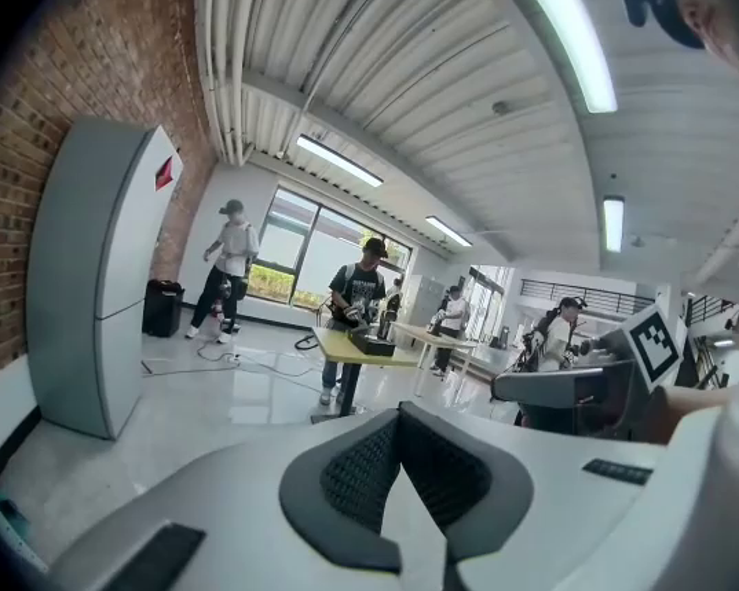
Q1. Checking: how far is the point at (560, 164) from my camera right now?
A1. I'd say 1.34 metres.

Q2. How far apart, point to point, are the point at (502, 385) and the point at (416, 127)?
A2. They're about 2.49 metres apart.

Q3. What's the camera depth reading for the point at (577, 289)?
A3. The camera is 3.30 metres from the point at (577, 289).

